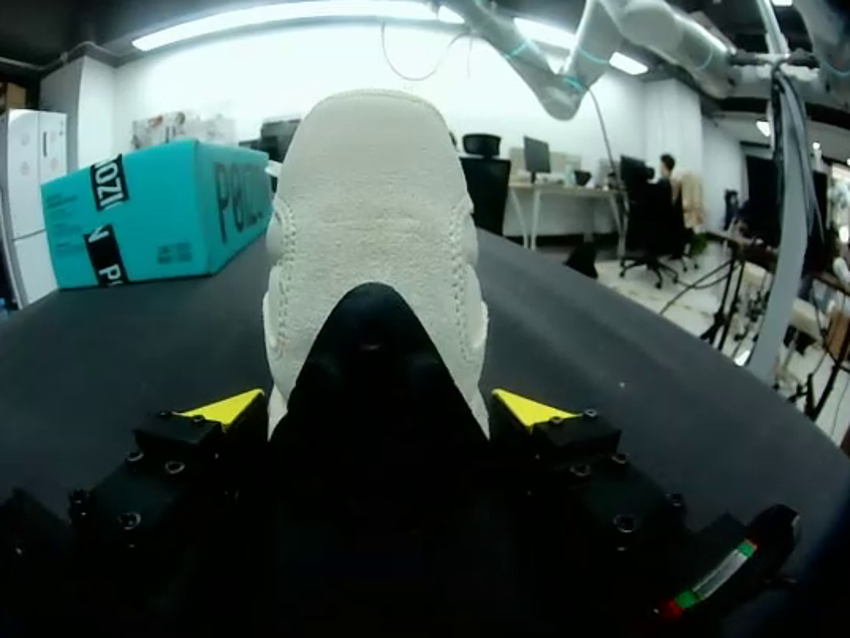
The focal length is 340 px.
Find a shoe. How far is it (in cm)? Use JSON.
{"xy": [372, 209], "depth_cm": 9.5}
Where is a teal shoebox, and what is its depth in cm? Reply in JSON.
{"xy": [165, 211], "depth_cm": 31.6}
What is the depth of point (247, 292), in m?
0.298
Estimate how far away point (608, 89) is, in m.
3.135
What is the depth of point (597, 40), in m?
0.462
